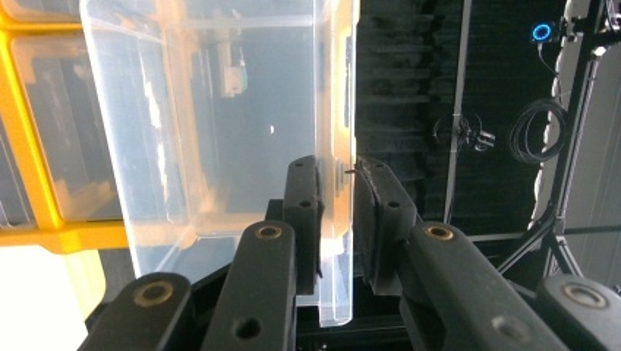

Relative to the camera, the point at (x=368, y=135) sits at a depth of 6.4 feet.
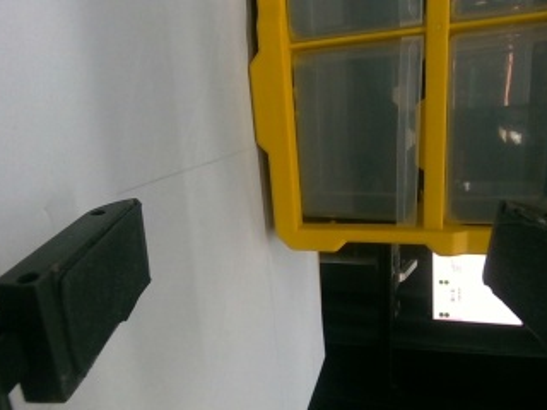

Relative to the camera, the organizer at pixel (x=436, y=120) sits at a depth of 0.7 feet.
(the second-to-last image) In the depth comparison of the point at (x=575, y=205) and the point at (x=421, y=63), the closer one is the point at (x=421, y=63).
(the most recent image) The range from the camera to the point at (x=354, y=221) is 0.8 feet.
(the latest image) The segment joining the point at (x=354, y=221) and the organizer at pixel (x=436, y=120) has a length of 0.3 feet.
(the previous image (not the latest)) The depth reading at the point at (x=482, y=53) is 6.3 feet.
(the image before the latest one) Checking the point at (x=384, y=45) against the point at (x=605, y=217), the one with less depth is the point at (x=384, y=45).
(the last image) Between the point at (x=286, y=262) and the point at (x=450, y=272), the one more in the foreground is the point at (x=286, y=262).
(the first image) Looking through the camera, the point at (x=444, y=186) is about 6.8 feet away.
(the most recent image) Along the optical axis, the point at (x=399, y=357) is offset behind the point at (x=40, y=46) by 3.5 feet.
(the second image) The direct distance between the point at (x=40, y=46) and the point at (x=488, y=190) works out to 0.8 feet.
